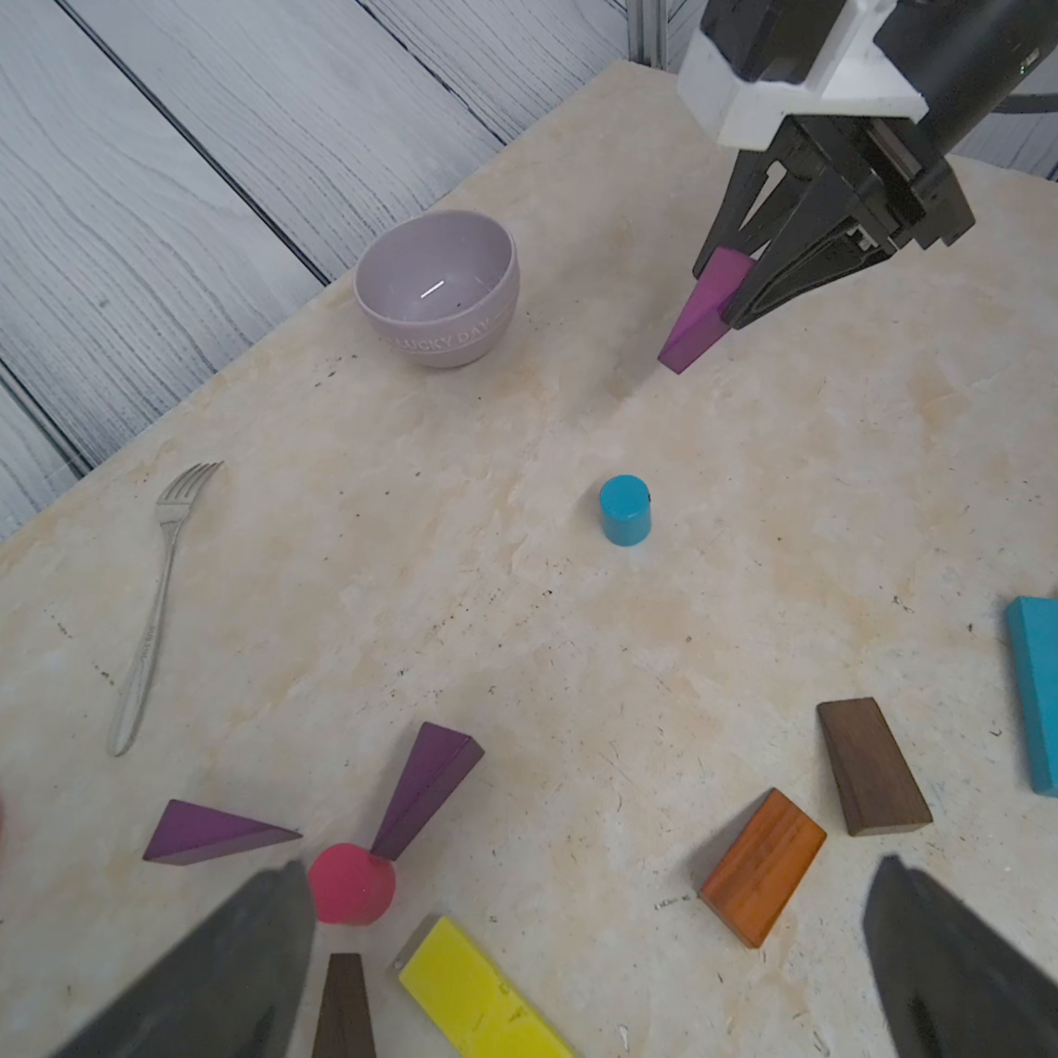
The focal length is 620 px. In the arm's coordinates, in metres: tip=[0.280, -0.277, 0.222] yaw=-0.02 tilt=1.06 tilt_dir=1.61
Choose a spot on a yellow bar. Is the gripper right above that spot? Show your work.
Yellow bar: at (478, 994)
Spot straight below the gripper: (619, 946)
Error right in the image ≈ -0.058 m
Error up in the image ≈ -0.016 m
Image right, in the arm's axes = (cos(yaw), sin(yaw)) = (cos(-0.02), sin(-0.02)) = (1.000, -0.020)
Image up, in the arm's axes = (-sin(yaw), cos(yaw)) = (0.020, 1.000)
Move = error right × image right + error up × image up = -0.058 × (1.000, -0.020) + (-0.016) × (0.020, 1.000) = (-0.058, -0.015) m
New position = tip + move = (0.280, -0.277) + (-0.058, -0.015) = (0.222, -0.292) m
Length of the move = √((-0.058)² + (-0.015)²) = 0.060 m
Lined up (within 0.02 m)? 0.060 ≥ 0.02, so no
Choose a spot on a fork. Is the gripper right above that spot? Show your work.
Fork: at (144, 666)
Spot straight below the gripper: (619, 946)
Error right in the image ≈ -0.269 m
Error up in the image ≈ 0.130 m
Image right, in the arm's axes = (cos(yaw), sin(yaw)) = (cos(-0.02), sin(-0.02)) = (1.000, -0.020)
Image up, in the arm's axes = (-sin(yaw), cos(yaw)) = (0.020, 1.000)
Move = error right × image right + error up × image up = -0.269 × (1.000, -0.020) + 0.130 × (0.020, 1.000) = (-0.266, 0.135) m
New position = tip + move = (0.280, -0.277) + (-0.266, 0.135) = (0.014, -0.142) m
Length of the move = √((-0.266)² + 0.135²) = 0.298 m
Lined up (within 0.02 m)? 0.298 ≥ 0.02, so no
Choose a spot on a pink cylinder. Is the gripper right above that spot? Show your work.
Pink cylinder: at (352, 884)
Spot straight below the gripper: (619, 946)
Error right in the image ≈ -0.112 m
Error up in the image ≈ 0.021 m
Image right, in the arm's axes = (cos(yaw), sin(yaw)) = (cos(-0.02), sin(-0.02)) = (1.000, -0.020)
Image up, in the arm's axes = (-sin(yaw), cos(yaw)) = (0.020, 1.000)
Move = error right × image right + error up × image up = -0.112 × (1.000, -0.020) + 0.021 × (0.020, 1.000) = (-0.112, 0.023) m
New position = tip + move = (0.280, -0.277) + (-0.112, 0.023) = (0.168, -0.254) m
Length of the move = √((-0.112)² + 0.023²) = 0.114 m
Lined up (within 0.02 m)? 0.114 ≥ 0.02, so no
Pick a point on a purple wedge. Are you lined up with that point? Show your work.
Purple wedge: at (695, 332)
Spot straight below the gripper: (619, 946)
Error right in the image ≈ 0.053 m
Error up in the image ≈ 0.241 m
Image right, in the arm's axes = (cos(yaw), sin(yaw)) = (cos(-0.02), sin(-0.02)) = (1.000, -0.020)
Image up, in the arm's axes = (-sin(yaw), cos(yaw)) = (0.020, 1.000)
Move = error right × image right + error up × image up = 0.053 × (1.000, -0.020) + 0.241 × (0.020, 1.000) = (0.058, 0.240) m
New position = tip + move = (0.280, -0.277) + (0.058, 0.240) = (0.338, -0.037) m
Length of the move = √(0.058² + 0.240²) = 0.247 m
Lined up (within 0.02 m)? 0.247 ≥ 0.02, so no
